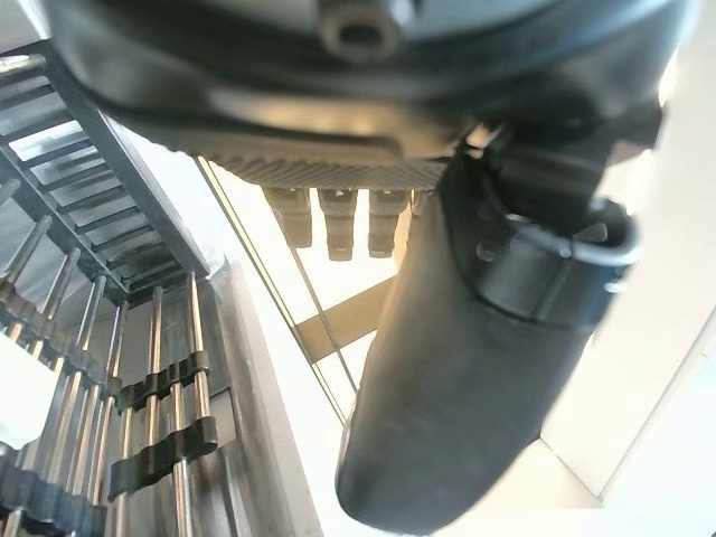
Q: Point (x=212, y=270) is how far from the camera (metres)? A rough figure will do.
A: 0.32
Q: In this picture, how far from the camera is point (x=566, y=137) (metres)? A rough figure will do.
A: 0.05
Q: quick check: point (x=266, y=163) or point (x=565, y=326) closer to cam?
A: point (x=565, y=326)
